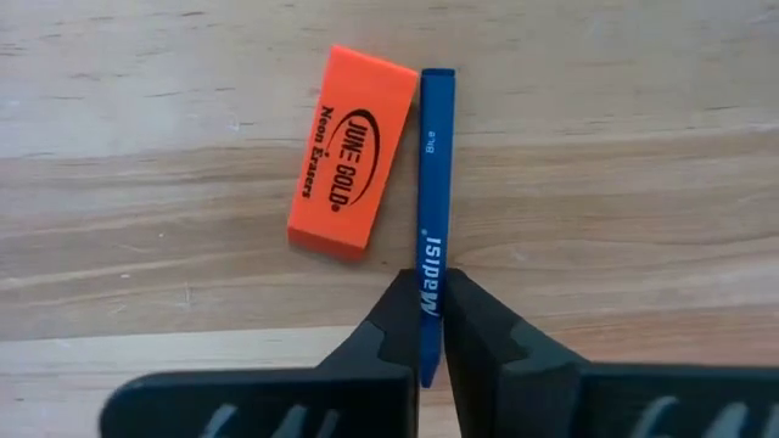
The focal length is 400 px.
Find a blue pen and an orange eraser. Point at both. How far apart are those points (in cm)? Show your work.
Blue pen: at (436, 95), depth ~ 8.4 cm
Orange eraser: at (369, 85), depth ~ 8.2 cm
Difference across the image ~ 1.4 cm
Depth difference = 8.4 - 8.2 = 0.2 cm
Distance = sqrt(difference across the image**2 + depth difference**2) = sqrt(1.4**2 + 0.2**2) = 1.4 cm
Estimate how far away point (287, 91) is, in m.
0.087
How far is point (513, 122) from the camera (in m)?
0.091
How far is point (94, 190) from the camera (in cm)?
9.3
